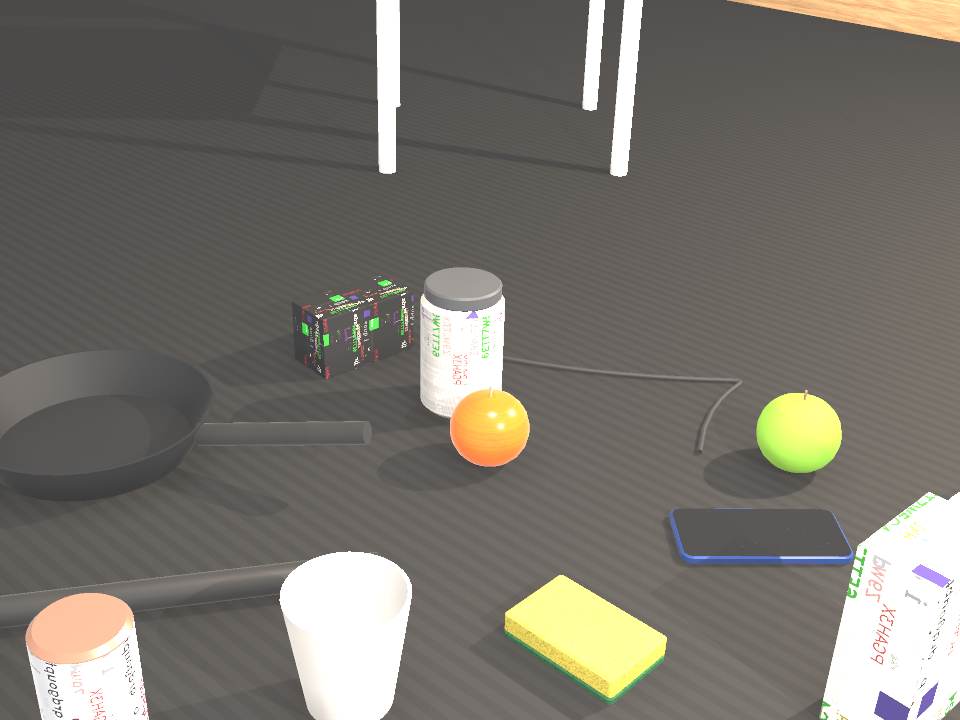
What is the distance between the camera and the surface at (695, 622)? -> roughly 93.5 cm
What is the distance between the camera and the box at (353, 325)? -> roughly 126.7 cm
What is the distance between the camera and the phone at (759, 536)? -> roughly 102.5 cm
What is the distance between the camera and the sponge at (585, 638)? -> roughly 87.9 cm
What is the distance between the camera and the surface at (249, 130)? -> roughly 205.5 cm
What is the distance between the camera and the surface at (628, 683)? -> roughly 86.0 cm
